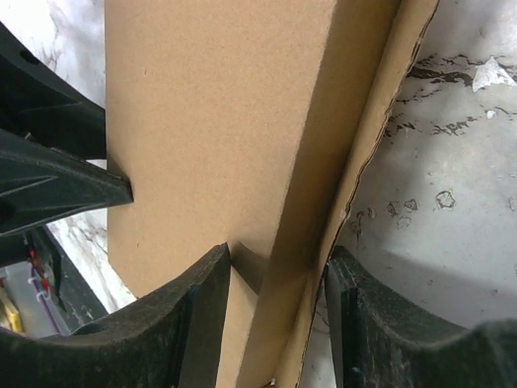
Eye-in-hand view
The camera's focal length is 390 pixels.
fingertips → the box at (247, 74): 65 millimetres.
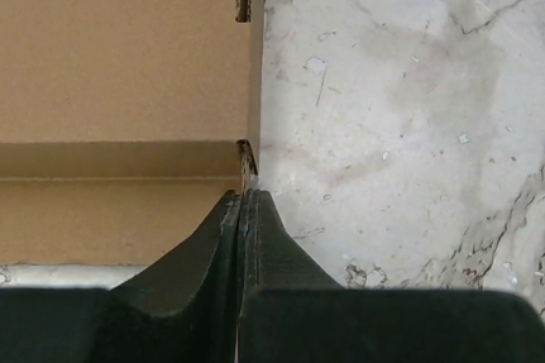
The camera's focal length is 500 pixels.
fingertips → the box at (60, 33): 78 millimetres.
